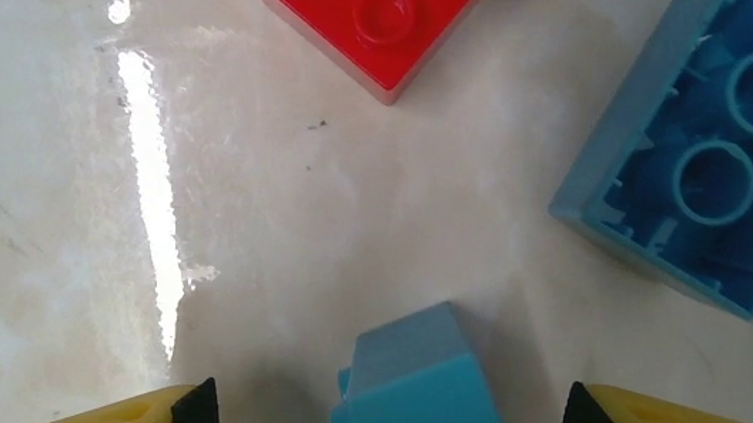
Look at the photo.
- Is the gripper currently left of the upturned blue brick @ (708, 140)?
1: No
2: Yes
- 2: Yes
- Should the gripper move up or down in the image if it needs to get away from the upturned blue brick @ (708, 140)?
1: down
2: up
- 1: down
